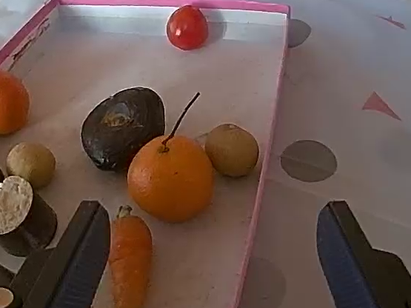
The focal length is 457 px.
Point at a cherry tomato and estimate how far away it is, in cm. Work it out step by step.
Location: (187, 27)
Edges: (187, 5), (187, 50)
Size in pixels = 50 - 5 = 45 px
True size ≈ 3.2 cm
Distance from the camera = focal length × true size / size in pixels = 457 × 3.2 / 45 = 32.5 cm
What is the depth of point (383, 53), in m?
0.304
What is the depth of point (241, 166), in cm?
21.7
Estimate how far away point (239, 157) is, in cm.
21.6
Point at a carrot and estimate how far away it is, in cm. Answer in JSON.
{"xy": [130, 260], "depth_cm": 17.9}
